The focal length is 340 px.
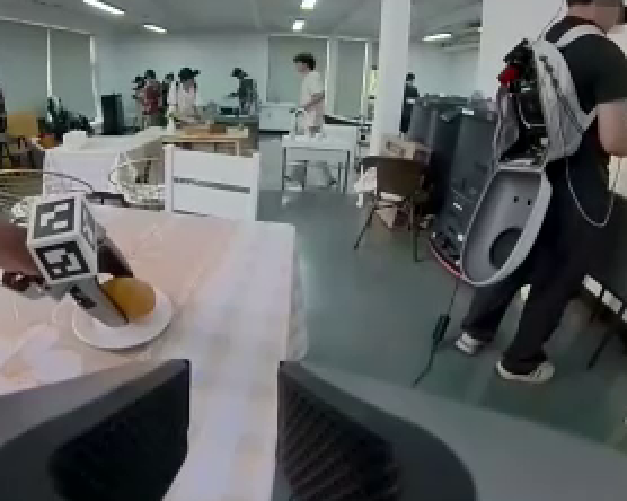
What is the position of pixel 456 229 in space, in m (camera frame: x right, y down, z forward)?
(0.947, -0.124, 2.243)

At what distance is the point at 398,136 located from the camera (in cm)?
300.7

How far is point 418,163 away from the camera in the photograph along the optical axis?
2.143m

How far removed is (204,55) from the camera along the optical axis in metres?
4.567

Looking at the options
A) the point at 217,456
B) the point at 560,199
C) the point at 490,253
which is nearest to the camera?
the point at 217,456

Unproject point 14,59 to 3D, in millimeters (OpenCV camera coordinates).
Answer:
(-4691, -2959, 3577)

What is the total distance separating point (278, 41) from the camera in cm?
453.0

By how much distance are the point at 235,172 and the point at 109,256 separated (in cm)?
71.7

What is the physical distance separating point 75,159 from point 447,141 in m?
2.613

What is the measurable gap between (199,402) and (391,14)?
11.323 ft

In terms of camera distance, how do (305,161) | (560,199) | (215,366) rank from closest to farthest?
1. (215,366)
2. (560,199)
3. (305,161)

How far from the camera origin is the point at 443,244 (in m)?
2.384

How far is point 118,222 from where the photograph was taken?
30.06 inches

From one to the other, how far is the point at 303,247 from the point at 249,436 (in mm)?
2198

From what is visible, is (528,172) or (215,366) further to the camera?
(528,172)

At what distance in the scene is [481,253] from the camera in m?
1.320

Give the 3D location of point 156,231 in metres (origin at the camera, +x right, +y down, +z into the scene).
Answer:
(-0.368, -0.039, 0.750)

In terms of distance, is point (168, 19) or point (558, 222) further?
point (168, 19)

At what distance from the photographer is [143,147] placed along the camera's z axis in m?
2.134

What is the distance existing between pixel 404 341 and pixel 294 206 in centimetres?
190.4

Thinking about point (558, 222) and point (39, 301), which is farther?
point (558, 222)

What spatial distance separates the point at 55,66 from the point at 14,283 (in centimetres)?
614.5

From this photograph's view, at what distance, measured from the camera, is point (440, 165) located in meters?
2.514
